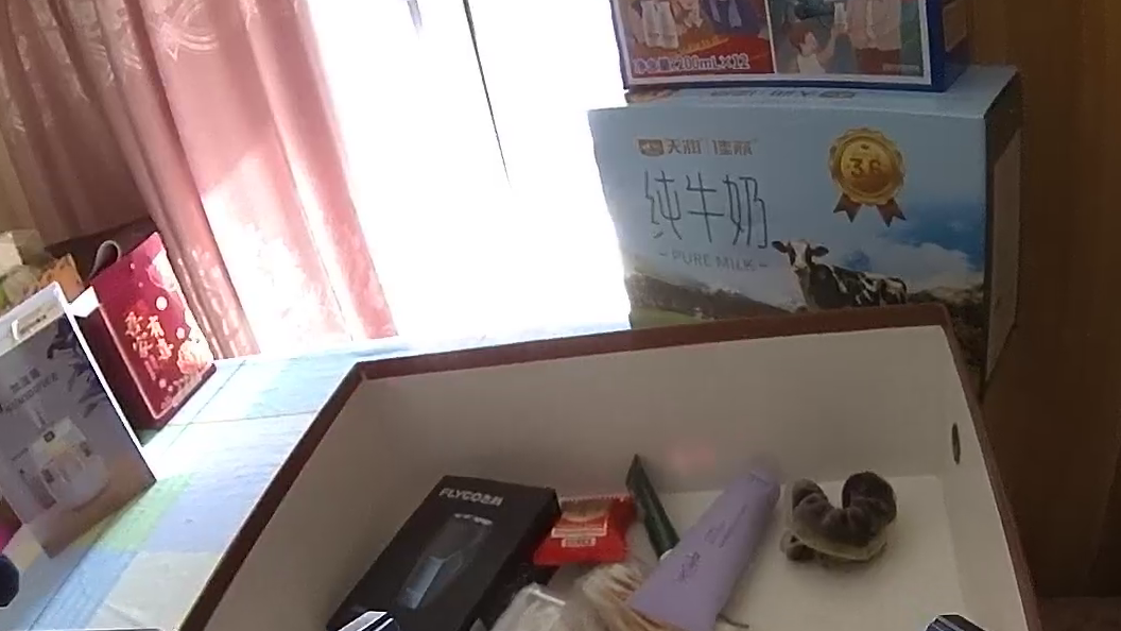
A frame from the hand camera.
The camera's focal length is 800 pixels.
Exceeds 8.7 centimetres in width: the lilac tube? No
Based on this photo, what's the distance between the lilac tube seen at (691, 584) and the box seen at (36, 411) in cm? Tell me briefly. ~54.9 centimetres
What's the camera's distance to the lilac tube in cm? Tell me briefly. Maybe 39.5 centimetres.
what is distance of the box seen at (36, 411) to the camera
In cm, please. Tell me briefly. Looks like 50.6 centimetres.
